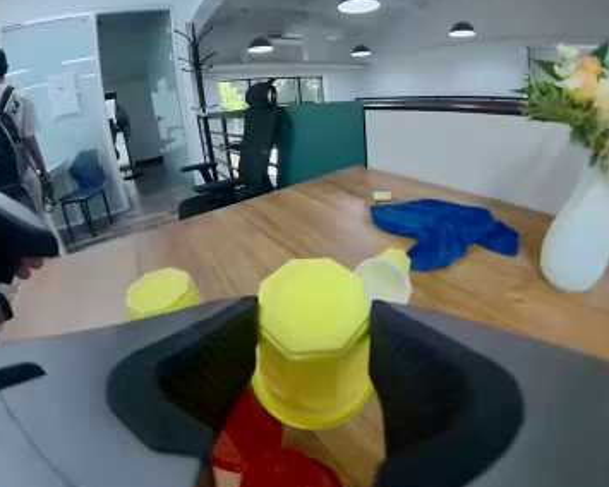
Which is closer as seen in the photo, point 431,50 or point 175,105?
point 175,105

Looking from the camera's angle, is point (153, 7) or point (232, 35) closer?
point (153, 7)

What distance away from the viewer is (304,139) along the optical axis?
115.8 centimetres

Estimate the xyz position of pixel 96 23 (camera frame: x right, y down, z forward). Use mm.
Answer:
(-2236, -2111, 1629)

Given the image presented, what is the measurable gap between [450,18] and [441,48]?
677 millimetres

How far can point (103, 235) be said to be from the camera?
2189 mm

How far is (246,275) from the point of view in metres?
0.423

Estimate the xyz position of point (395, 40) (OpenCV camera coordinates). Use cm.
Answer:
(205.4, -439.3, 437.8)

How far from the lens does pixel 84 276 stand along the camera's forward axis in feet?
1.396

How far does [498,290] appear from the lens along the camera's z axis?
1.062 ft

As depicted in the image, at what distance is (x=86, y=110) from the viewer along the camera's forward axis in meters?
2.040

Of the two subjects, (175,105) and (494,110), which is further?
(175,105)

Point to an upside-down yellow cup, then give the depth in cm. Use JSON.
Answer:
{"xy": [314, 345], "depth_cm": 10.5}

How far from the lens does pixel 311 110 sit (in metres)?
1.047

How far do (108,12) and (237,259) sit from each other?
3.198m

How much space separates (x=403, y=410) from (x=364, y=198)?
1.963ft

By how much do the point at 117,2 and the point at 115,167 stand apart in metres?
1.821

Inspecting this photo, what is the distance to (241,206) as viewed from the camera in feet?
2.177
